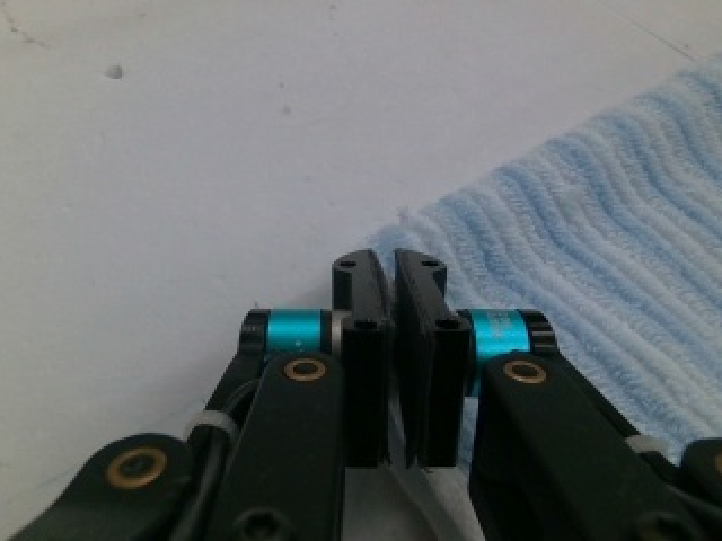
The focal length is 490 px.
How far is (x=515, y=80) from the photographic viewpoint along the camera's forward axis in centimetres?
17.4

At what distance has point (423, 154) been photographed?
15.0 cm

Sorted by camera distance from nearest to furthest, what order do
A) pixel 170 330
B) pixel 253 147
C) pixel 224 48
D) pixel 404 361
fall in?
pixel 404 361 → pixel 170 330 → pixel 253 147 → pixel 224 48

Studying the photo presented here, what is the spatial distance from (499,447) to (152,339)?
3.11 inches

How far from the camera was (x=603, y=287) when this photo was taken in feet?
0.38

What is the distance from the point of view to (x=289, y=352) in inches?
3.15

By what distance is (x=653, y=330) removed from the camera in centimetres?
11.9

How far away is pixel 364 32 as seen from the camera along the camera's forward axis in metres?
0.18

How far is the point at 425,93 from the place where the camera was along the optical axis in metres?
0.17

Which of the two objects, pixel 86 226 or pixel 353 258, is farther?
pixel 86 226

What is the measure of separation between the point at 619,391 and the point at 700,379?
0.086 feet

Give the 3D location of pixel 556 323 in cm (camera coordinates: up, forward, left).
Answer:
(-1.1, 10.5, -4.1)

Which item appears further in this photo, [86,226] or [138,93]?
[138,93]

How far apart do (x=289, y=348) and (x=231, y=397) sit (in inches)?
0.52

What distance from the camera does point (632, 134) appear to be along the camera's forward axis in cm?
13.8

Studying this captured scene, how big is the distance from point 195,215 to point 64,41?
93 mm

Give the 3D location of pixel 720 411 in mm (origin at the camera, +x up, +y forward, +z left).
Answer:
(-32, 114, -81)

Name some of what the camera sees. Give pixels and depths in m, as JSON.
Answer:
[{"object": "towel", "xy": [646, 226], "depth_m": 0.135}]
